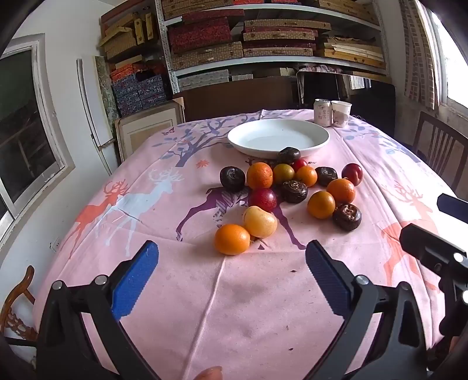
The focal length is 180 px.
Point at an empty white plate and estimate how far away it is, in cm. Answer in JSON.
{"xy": [278, 138], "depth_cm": 45.7}
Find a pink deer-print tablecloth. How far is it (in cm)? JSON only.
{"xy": [204, 292], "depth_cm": 16.6}
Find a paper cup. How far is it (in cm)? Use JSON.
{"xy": [340, 114], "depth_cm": 46.7}
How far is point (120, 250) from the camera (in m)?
0.222
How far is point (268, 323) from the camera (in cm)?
12.7
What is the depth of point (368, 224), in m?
0.193
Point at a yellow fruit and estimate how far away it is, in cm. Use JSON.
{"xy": [260, 221], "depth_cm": 20.0}
